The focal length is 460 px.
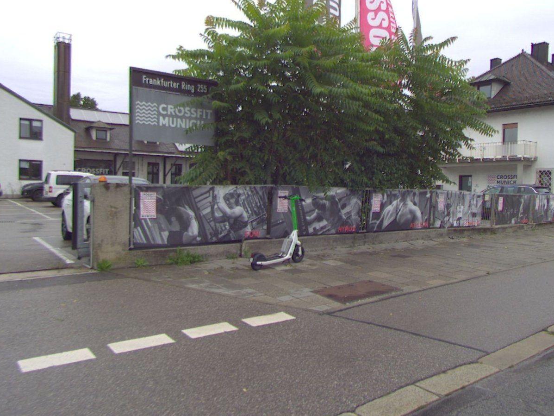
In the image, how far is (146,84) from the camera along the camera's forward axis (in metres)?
7.47

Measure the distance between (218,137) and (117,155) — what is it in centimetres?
3955

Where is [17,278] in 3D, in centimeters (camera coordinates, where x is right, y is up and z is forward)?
(-338, -88, 608)

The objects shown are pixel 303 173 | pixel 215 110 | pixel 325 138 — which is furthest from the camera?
pixel 325 138

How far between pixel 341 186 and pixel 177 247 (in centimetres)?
380

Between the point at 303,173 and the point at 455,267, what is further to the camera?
the point at 303,173

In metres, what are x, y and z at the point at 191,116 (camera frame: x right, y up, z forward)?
(-1.48, 1.54, 7.98)

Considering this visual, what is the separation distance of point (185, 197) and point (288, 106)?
256 centimetres

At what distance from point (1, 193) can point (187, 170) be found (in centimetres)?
2421

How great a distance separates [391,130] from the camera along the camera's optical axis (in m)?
9.93

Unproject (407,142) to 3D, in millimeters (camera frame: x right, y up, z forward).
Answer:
(3047, 1459, 10606)

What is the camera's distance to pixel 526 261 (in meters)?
8.83

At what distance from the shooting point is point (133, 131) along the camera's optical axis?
728 cm

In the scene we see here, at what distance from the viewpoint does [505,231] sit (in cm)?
1382

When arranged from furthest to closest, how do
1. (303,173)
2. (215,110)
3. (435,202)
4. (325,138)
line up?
(435,202), (325,138), (303,173), (215,110)

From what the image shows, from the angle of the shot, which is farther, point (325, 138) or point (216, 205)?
point (325, 138)

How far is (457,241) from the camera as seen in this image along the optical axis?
11633 mm

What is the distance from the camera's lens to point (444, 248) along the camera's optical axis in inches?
401

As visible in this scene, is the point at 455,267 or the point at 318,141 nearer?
the point at 455,267

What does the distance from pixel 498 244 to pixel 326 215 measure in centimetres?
474

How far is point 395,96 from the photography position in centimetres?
970

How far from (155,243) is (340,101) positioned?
390cm

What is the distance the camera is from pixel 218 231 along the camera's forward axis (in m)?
8.06
